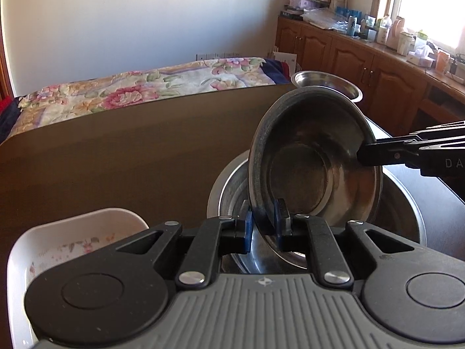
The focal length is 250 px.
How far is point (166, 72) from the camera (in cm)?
119.3
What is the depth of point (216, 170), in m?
0.279
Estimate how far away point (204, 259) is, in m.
0.067
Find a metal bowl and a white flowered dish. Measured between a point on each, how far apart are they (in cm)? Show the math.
Metal bowl: pixel (305, 78), depth ≈ 43.9 cm
White flowered dish: pixel (99, 224), depth ≈ 16.7 cm
Offset in the image plane ≈ 28.9 cm
Depth offset = 43.9 − 16.7 = 27.2 cm
Straight-line distance = √(offset in the image plane² + depth offset²) = √(28.9² + 27.2²) = 39.7 cm
